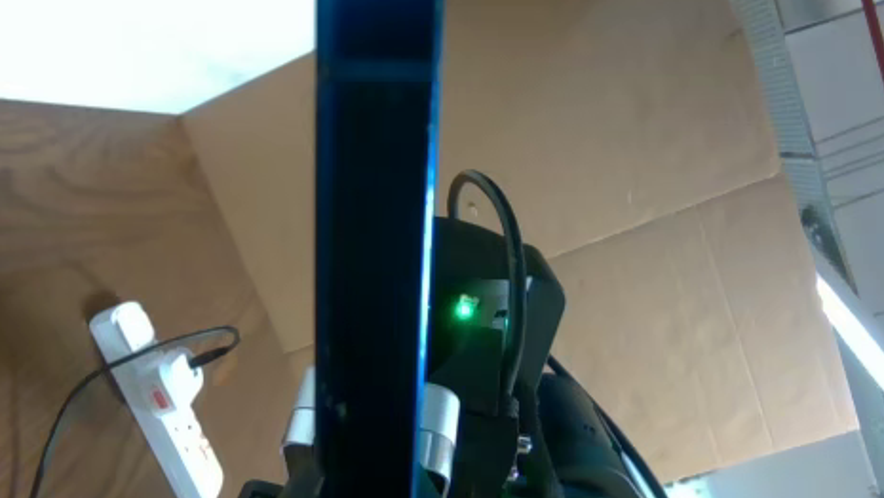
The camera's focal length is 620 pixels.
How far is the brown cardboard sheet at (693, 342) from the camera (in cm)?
95.6
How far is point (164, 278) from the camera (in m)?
0.725
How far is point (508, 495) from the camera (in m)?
0.256
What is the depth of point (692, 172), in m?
0.858
